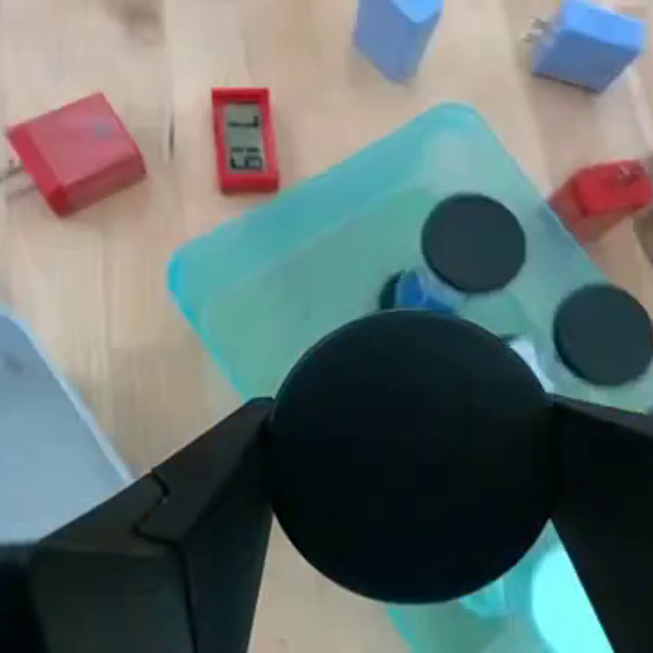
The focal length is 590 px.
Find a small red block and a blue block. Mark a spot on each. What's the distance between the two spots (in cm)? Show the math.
Small red block: pixel (77, 151), depth ≈ 31.1 cm
Blue block: pixel (588, 46), depth ≈ 38.3 cm
Offset in the image plane ≈ 31.3 cm
Depth offset = 38.3 − 31.1 = 7.2 cm
Total distance = √(offset in the image plane² + depth offset²) = √(31.3² + 7.2²) = 32.1 cm
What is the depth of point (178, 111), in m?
0.357
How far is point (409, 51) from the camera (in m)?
0.365
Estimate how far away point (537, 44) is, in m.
0.406
